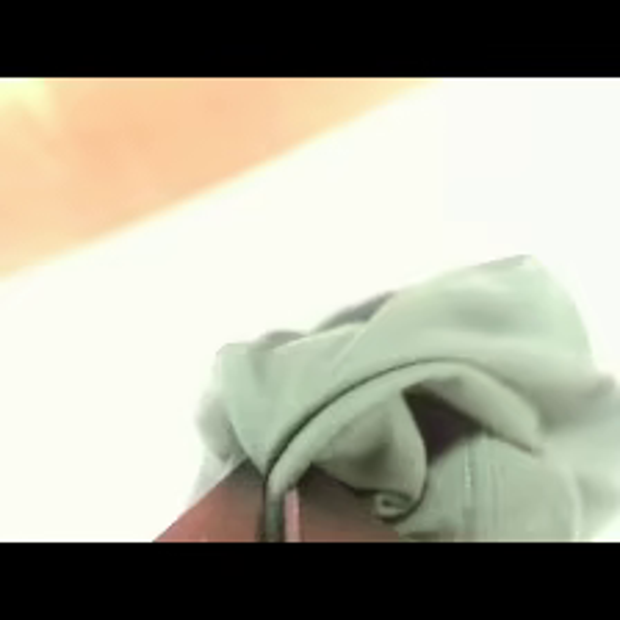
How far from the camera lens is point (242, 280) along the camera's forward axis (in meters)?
0.45

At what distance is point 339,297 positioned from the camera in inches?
17.06

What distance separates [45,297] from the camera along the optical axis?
1.593 ft

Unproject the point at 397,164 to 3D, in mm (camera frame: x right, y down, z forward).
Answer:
(90, -127, 448)

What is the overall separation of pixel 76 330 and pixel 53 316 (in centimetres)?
2.3

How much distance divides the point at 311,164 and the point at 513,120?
0.14m

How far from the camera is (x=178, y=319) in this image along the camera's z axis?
0.46 meters

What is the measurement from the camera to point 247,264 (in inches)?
17.91

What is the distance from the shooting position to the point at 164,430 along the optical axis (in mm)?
441

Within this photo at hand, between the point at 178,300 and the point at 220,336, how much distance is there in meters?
0.04

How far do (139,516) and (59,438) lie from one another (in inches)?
3.26

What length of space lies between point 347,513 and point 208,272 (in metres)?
0.33

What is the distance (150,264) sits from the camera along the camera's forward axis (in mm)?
472

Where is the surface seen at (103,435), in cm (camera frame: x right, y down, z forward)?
(-11.7, 6.5, 45.0)

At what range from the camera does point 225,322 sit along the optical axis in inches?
17.65

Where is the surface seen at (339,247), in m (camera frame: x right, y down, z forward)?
(0.049, -0.068, 0.442)

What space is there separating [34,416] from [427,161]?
33.5 centimetres

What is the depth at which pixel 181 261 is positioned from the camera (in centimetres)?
46.7
